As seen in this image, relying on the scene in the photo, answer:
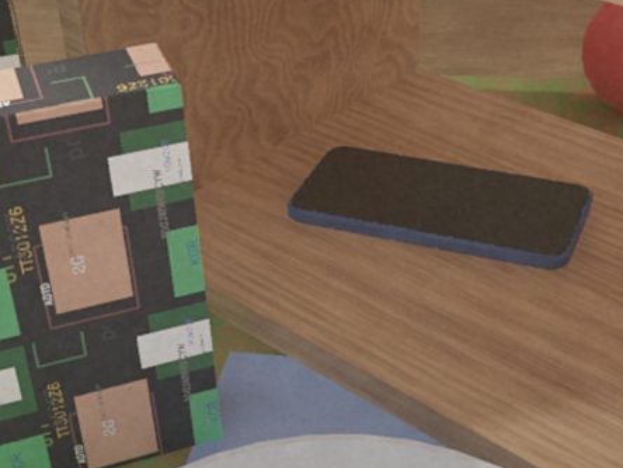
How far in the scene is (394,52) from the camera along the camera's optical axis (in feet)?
2.322

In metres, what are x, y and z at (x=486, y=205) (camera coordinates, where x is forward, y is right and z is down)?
(0.583, 0.085, -0.014)

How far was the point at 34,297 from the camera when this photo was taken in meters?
0.428

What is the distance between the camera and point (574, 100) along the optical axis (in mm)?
723

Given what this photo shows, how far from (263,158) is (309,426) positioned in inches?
7.72

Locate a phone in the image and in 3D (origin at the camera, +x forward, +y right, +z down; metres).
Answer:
(444, 207), at (0.584, 0.065, -0.013)

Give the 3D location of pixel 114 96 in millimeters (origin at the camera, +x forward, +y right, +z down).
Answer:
(398, -65, -45)

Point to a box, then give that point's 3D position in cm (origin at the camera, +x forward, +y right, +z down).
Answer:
(61,262), at (42.4, -8.7, 1.0)

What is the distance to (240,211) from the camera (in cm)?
60.5

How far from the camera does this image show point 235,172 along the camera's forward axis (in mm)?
638

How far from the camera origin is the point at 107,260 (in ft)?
1.411

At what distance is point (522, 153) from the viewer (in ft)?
2.097

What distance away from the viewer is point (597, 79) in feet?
2.242
